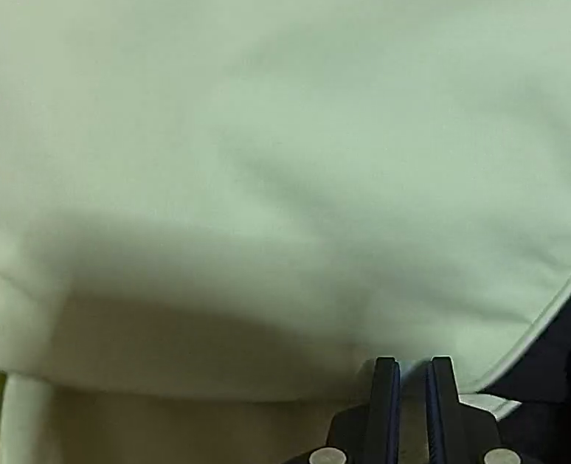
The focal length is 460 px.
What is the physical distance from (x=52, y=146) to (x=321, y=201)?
8.6 cm

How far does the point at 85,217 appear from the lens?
125 millimetres

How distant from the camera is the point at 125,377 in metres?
0.123

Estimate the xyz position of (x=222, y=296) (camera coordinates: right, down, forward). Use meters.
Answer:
(-0.018, 0.017, 0.125)

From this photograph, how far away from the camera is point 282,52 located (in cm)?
12.6

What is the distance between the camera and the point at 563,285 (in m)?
0.132

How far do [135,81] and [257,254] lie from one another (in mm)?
63

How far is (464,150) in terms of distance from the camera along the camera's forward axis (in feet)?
0.424

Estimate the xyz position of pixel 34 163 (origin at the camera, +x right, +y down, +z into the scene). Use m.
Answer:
(-0.081, -0.022, 0.127)

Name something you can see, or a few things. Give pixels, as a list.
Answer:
- green-and-black jacket [296, 68]

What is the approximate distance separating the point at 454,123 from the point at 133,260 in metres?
0.102

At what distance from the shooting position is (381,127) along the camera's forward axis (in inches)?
5.07

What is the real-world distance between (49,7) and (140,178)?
7.0 cm

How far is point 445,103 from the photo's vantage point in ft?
0.424

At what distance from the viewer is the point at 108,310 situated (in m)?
0.124
